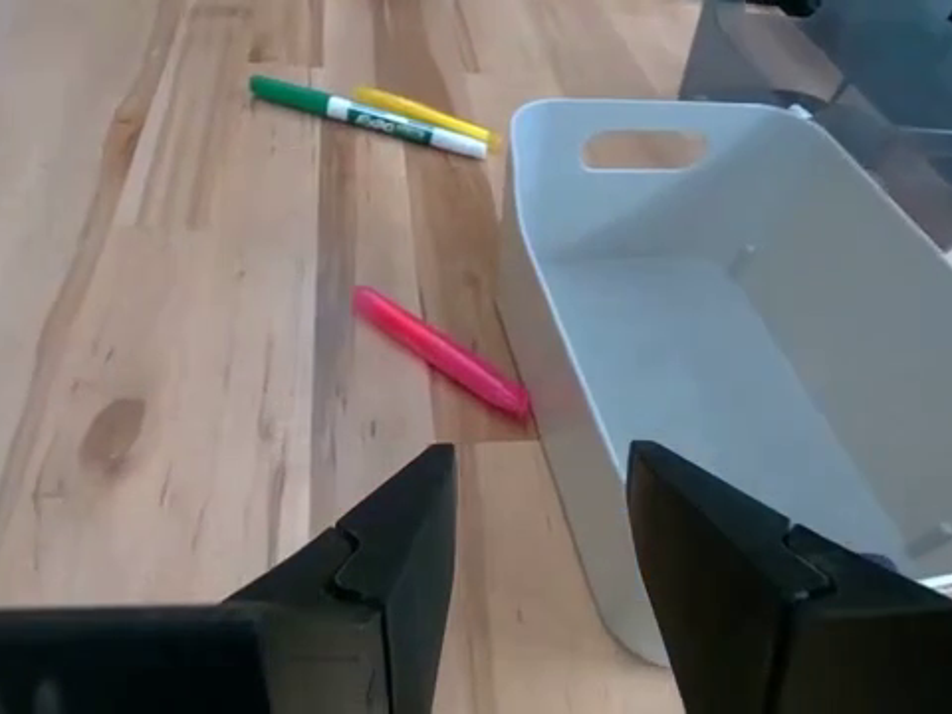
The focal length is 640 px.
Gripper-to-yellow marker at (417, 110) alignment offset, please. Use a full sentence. The horizontal and vertical correction to target the yellow marker at (417, 110) is 2.0 inches to the left and 2.4 inches up.
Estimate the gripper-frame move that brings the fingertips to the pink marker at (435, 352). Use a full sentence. Move the gripper 1.3 inches to the left, 1.2 inches down and 5.6 inches forward.
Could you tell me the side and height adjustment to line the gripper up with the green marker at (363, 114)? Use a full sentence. Before approaching the green marker at (363, 114), the arm must first move 3.1 inches to the left and 2.3 inches up.
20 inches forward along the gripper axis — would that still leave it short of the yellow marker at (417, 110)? no
